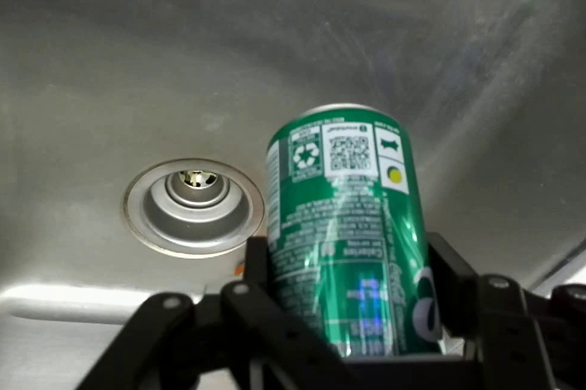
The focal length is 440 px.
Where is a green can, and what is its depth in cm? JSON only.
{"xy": [345, 230], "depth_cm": 13.6}
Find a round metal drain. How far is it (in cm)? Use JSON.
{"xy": [192, 200], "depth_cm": 41.1}
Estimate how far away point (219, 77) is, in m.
0.279
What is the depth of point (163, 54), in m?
0.263
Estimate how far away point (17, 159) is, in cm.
30.4
